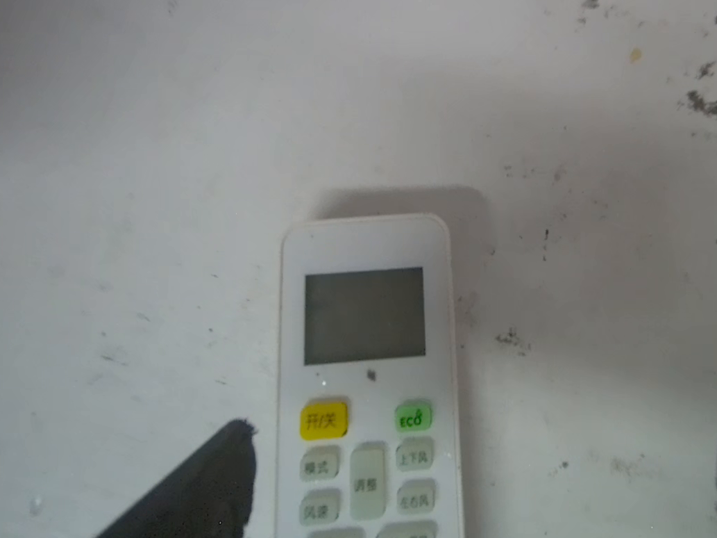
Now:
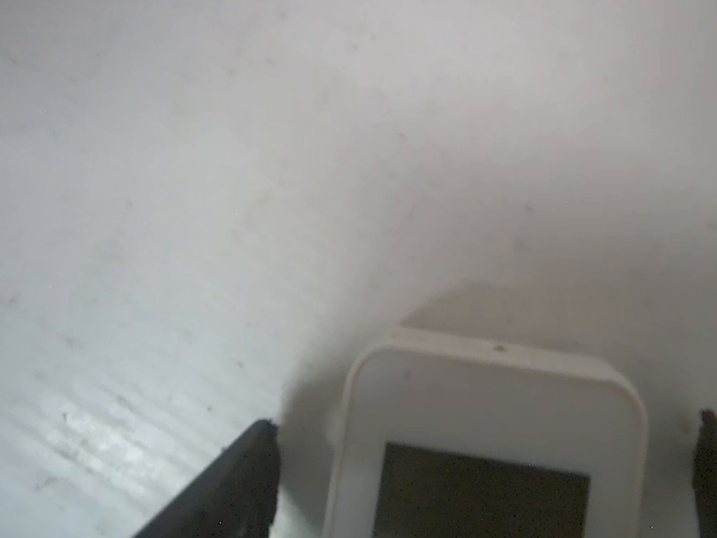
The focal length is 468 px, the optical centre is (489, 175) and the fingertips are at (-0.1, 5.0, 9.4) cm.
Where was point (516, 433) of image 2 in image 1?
[378, 253]
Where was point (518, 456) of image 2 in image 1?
[381, 265]
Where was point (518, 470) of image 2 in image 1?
[382, 273]
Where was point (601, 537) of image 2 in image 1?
[433, 300]
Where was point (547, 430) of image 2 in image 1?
[395, 248]
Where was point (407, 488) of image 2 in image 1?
[321, 299]
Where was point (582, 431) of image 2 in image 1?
[414, 243]
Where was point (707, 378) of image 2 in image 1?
[499, 222]
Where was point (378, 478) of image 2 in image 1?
[303, 296]
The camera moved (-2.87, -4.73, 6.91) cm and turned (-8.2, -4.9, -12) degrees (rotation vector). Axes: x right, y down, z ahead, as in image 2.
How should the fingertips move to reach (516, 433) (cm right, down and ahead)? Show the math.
Same point in image 1: (378, 253)
Lens distortion: small
Corrected for the turn = (378, 253) rotated by (8.2, 4.9, 12) degrees = (414, 165)
Shift in y = 165 − 433 = -268 px
Pixels from centre = 165 − 175 = -10 px
Depth = (focal length × move down − pixels from centre × move ahead) / shift = (468 × (-4.73) − (-10) × 6.91) / (-268) = (-2213.64 − (-69.1)) / (-268) = -2144.54 / (-268) = 8.0 cm
Right of the camera ≈ 0.5 cm
Down from the camera ≈ 4.1 cm
From the fingertips = (right, down, depth) − fingertips = (0.5, 4.1, 8.0) − (-0.1, 5.0, 9.4) = (0.6, -0.9, -1.4) cm
Between the fingers? maybe
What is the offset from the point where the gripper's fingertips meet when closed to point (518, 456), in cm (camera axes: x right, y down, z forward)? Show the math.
Same point in image 1: (381, 265)
Lens distortion: small
Corrected for the turn = (381, 265) rotated by (8.2, 4.9, 12) degrees = (415, 177)
Shift in y = 177 − 456 = -279 px
Pixels from centre = 177 − 175 = 2 px
Depth = (focal length × move down − pixels from centre × move ahead) / shift = (468 × (-4.73) − 2 × 6.91) / (-279) = (-2213.64 − 13.82) / (-279) = -2227.46 / (-279) = 8.0 cm
Right of the camera ≈ 0.5 cm
Down from the camera ≈ 4.5 cm
From the fingertips = (right, down, depth) − fingertips = (0.5, 4.5, 8.0) − (-0.1, 5.0, 9.4) = (0.6, -0.5, -1.4) cm
Between the fingers? maybe
